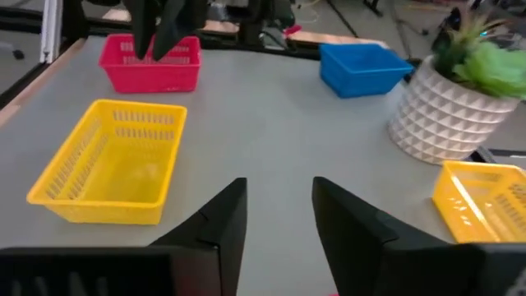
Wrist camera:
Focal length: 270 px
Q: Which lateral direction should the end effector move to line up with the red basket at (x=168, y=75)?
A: Left.
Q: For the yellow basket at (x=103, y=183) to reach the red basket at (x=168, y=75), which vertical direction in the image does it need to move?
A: Up.
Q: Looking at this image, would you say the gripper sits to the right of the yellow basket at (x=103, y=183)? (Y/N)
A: Y.
